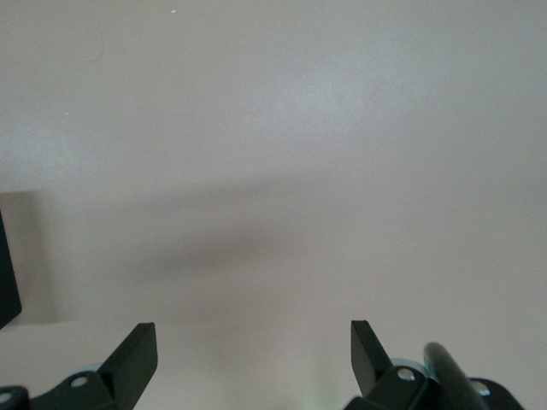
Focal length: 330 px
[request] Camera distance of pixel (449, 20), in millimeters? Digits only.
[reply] 494
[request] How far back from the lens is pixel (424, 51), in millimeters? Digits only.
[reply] 503
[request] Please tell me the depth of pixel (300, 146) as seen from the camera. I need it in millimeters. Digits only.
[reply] 536
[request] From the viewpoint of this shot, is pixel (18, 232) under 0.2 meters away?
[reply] no
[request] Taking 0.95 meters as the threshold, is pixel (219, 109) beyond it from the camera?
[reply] no
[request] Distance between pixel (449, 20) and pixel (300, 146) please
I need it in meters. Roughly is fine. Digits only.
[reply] 0.29
